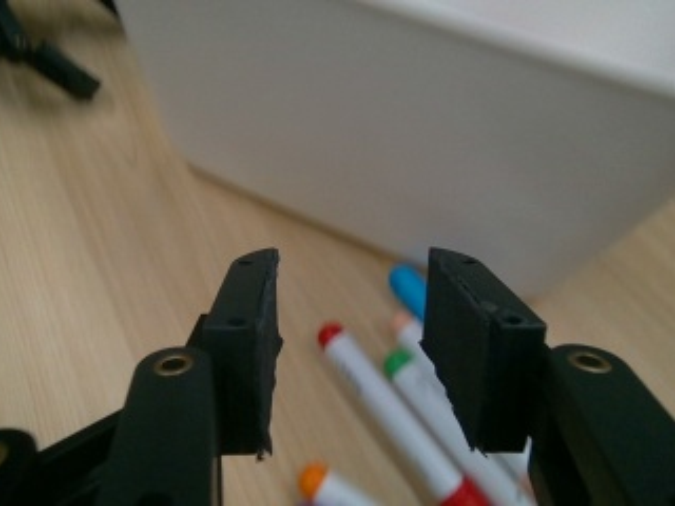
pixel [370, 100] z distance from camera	16.6 centimeters
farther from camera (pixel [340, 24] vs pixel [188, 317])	Pixel [188, 317]
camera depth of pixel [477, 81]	14.3 centimeters
